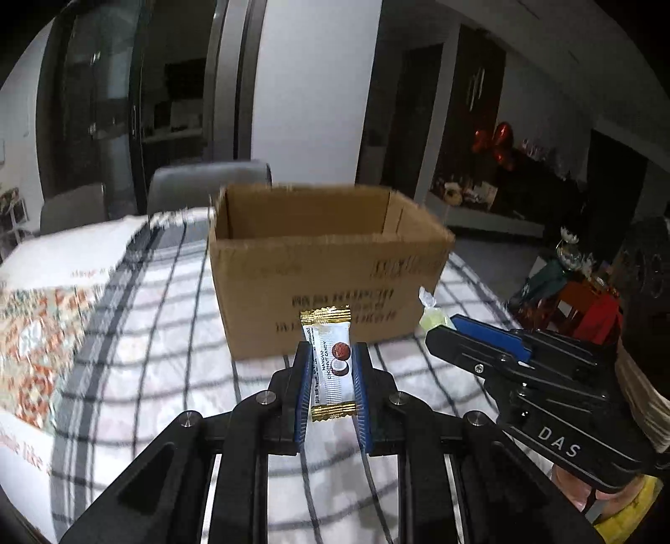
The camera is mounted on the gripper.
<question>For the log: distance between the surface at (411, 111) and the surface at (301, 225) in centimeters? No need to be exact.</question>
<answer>306 cm</answer>
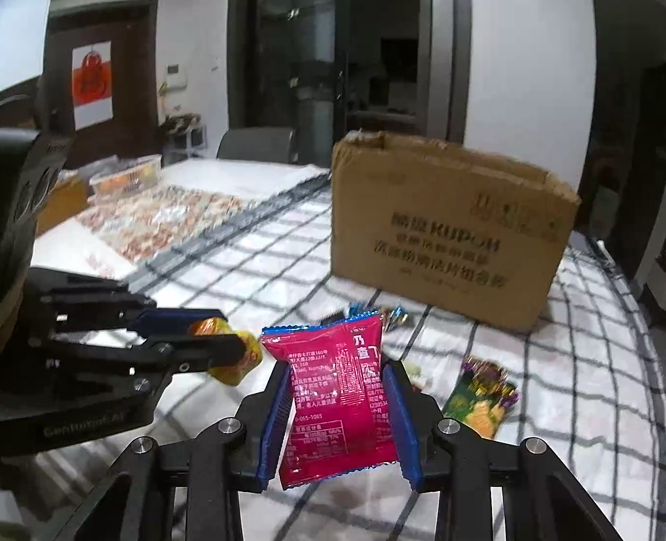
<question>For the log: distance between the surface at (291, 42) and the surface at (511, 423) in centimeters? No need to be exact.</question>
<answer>207 cm</answer>
